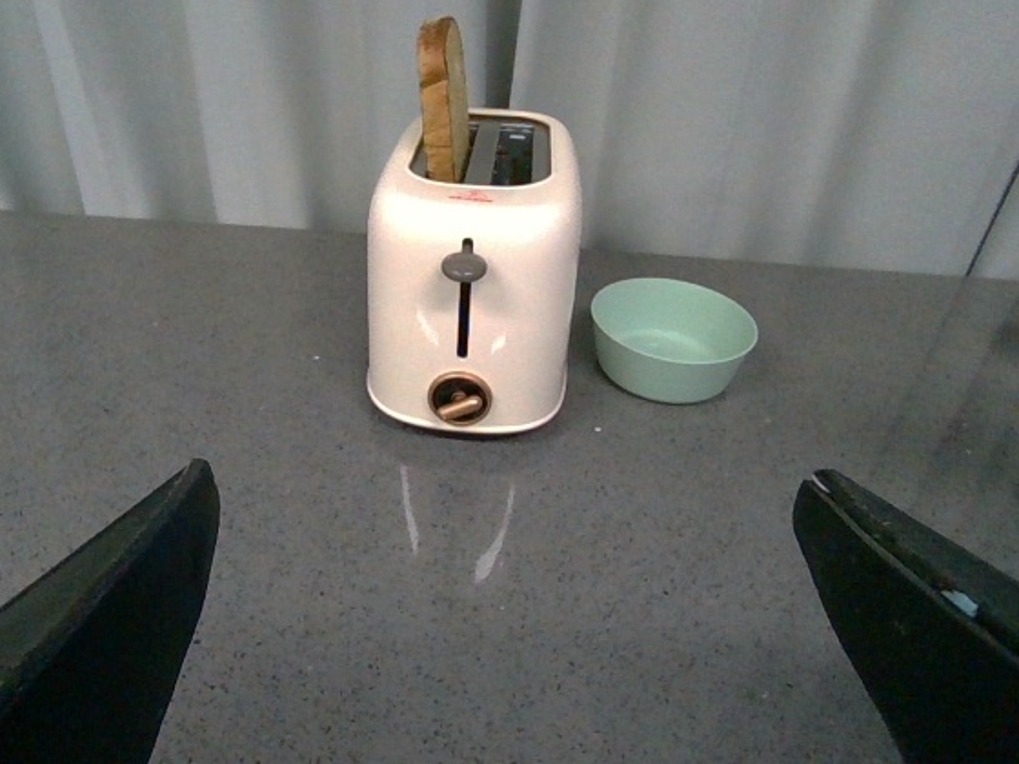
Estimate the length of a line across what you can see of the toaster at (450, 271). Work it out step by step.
Physical size ≈ 12.1 cm
Edge pixels: (368, 271), (575, 271)
Size in the image = 575 - 368 = 207 px
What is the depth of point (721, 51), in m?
0.62
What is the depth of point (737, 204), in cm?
70.1
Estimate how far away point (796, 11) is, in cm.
60.2
